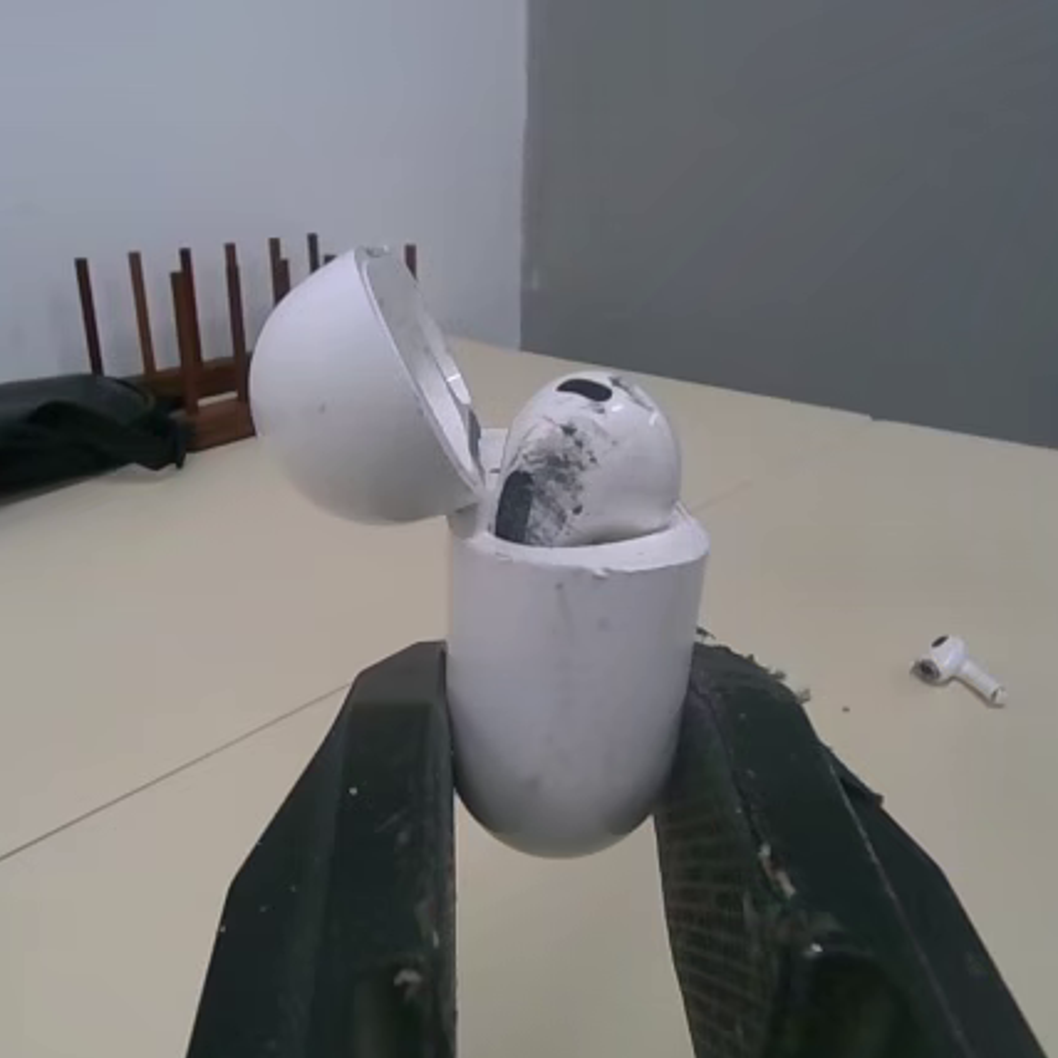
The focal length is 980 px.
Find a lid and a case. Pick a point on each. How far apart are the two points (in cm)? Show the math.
Lid: at (353, 387), depth ≈ 6.9 cm
Case: at (571, 672), depth ≈ 7.3 cm
Gap in the image plane ≈ 2.6 cm
Depth gap = 7.3 - 6.9 = 0.4 cm
Straight-line distance = √(gap in the image plane² + depth gap²) = √(2.6² + 0.4²) = 2.6 cm
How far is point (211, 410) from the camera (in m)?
0.564
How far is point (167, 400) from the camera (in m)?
0.571
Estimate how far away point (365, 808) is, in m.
0.067
